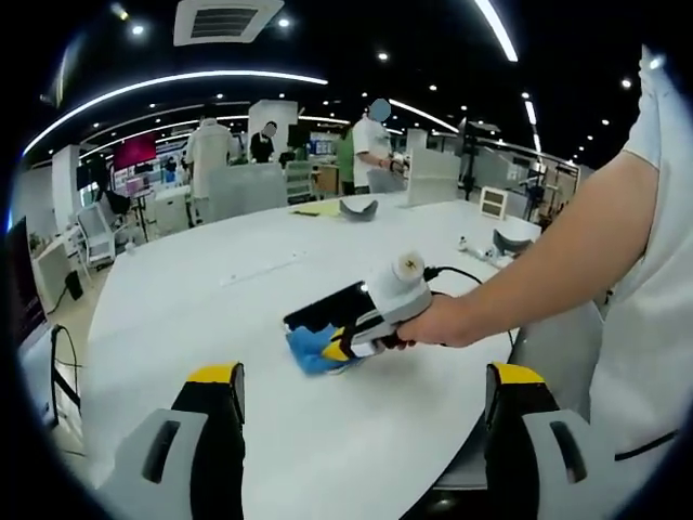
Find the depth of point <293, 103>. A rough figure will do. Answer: 479 centimetres, roughly.
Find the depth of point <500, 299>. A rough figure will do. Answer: 21 centimetres, roughly.
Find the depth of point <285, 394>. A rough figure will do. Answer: 28 centimetres, roughly.
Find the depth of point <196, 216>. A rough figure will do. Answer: 220 centimetres, roughly.
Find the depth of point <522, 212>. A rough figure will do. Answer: 427 centimetres, roughly.
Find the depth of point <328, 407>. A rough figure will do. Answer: 27 centimetres, roughly.
